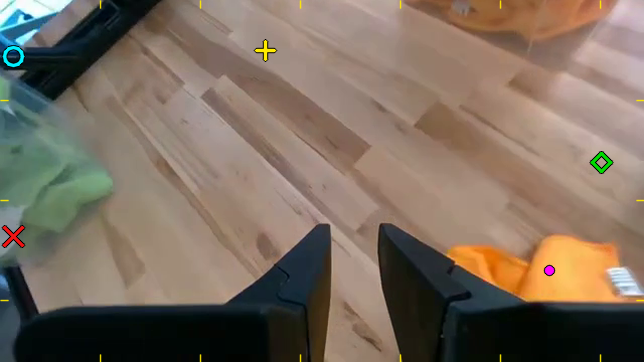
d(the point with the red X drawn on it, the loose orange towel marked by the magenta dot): 521 mm
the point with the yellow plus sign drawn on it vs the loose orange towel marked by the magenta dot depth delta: 191 mm
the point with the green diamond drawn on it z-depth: 286 mm
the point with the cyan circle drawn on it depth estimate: 448 mm
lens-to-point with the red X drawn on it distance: 354 mm
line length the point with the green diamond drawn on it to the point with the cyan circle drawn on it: 714 mm
